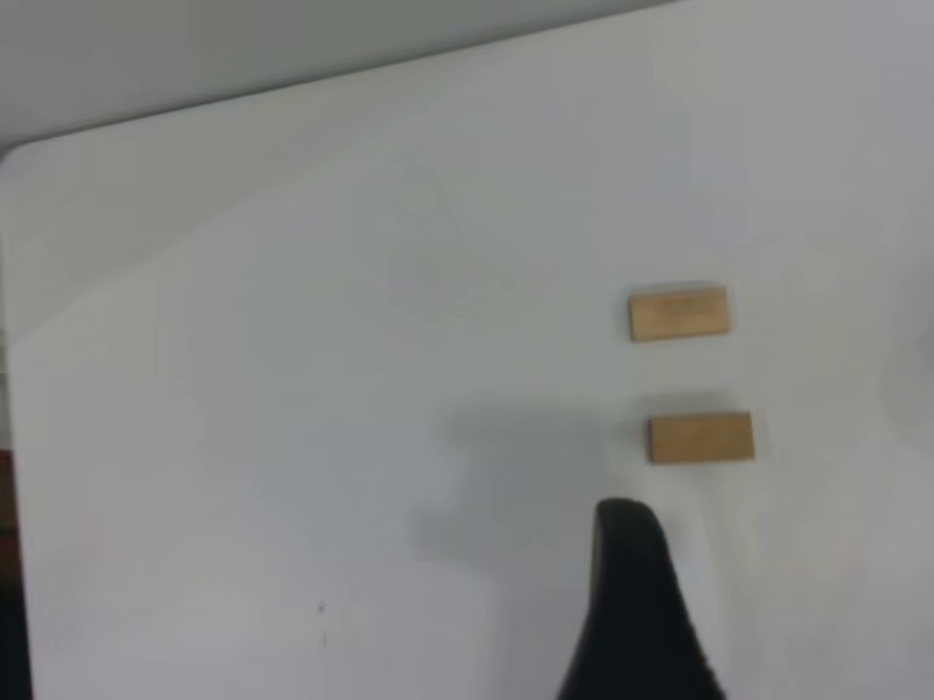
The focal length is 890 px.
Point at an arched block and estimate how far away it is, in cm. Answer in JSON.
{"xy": [701, 438], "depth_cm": 55.4}
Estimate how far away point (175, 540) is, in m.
0.625
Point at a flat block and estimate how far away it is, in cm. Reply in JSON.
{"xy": [679, 314], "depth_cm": 58.5}
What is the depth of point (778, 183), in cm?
60.4
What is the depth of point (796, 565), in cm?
56.5
